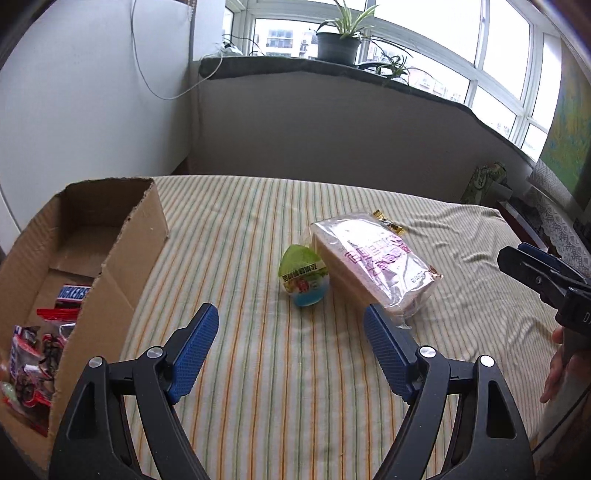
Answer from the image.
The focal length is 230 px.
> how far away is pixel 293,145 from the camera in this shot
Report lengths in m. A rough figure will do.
0.67 metres
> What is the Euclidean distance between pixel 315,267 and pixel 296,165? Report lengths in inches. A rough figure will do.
24 inches
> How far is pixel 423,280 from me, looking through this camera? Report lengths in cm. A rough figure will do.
17 centimetres
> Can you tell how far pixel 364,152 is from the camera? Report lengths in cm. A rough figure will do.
67 centimetres
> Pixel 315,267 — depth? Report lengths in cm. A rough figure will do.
17 centimetres
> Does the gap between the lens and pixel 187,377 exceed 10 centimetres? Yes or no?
no
